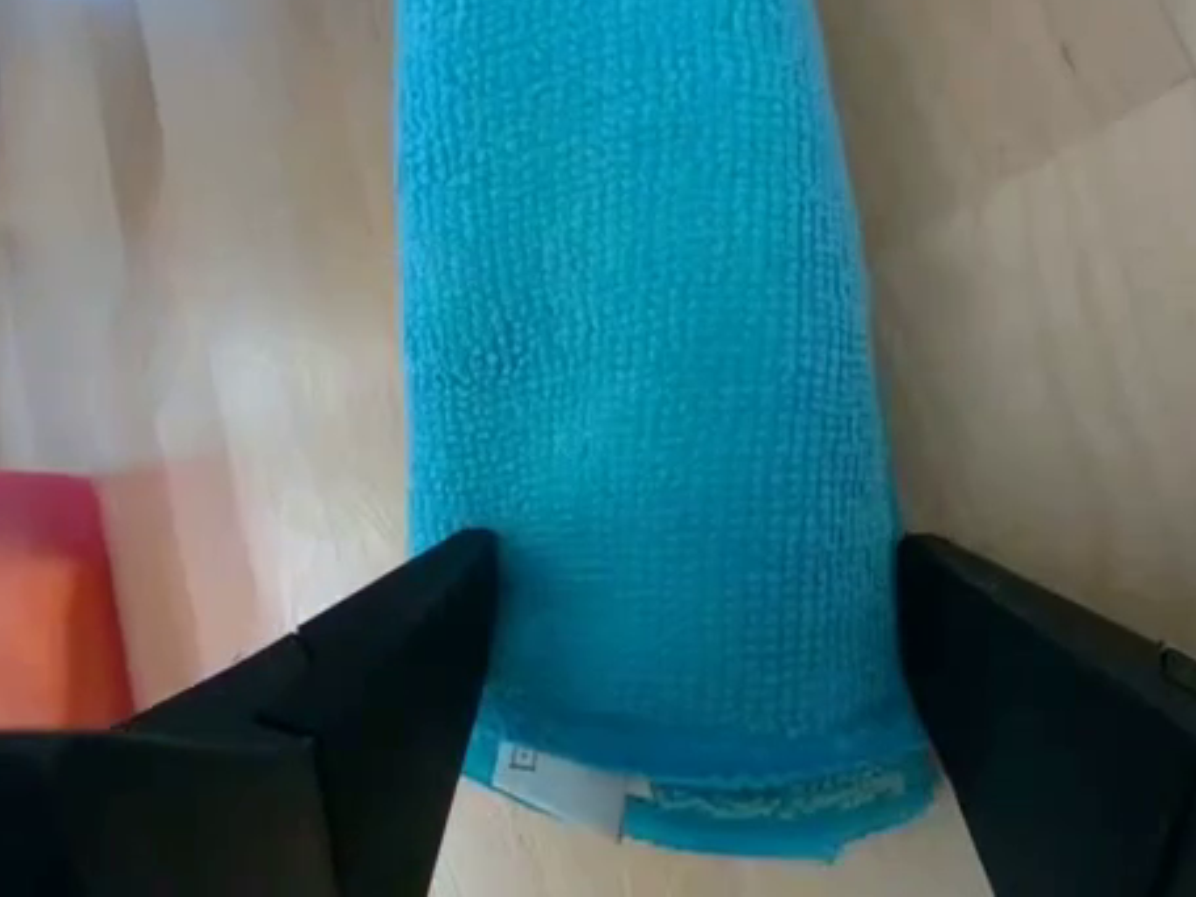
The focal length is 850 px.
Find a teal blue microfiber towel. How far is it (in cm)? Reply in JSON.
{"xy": [646, 415], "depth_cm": 10.6}
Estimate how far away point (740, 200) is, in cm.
10.5
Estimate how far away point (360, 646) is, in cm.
7.4
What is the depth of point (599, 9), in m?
0.113
